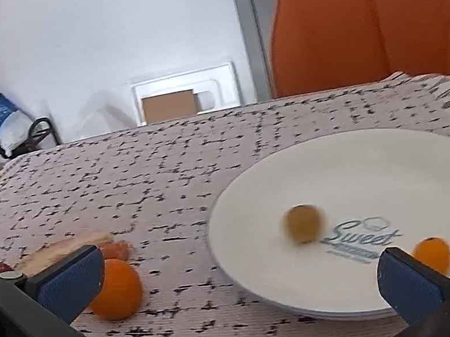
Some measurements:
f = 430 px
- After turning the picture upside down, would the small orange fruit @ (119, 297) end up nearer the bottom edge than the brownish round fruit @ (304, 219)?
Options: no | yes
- no
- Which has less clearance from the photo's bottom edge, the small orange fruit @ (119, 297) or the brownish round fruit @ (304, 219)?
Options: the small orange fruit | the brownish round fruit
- the small orange fruit
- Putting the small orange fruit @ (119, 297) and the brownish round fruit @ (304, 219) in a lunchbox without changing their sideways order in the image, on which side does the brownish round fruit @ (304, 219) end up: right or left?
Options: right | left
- right
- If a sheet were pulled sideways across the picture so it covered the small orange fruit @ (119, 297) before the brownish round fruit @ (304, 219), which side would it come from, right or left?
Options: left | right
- left
